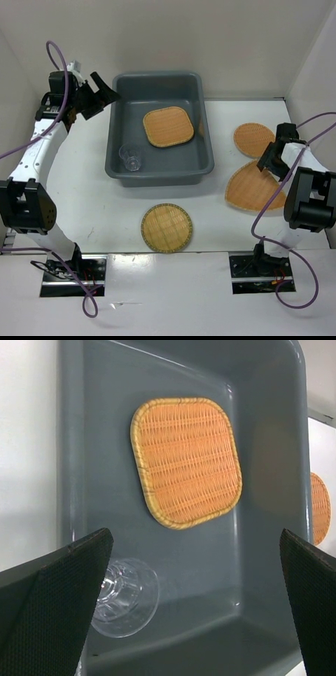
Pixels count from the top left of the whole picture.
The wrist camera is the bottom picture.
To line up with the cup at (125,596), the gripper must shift left.
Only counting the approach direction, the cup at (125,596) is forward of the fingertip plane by 2.7 in.
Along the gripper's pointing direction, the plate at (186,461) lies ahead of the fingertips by 10.3 in.
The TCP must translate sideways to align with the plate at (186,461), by 1.1 in left.
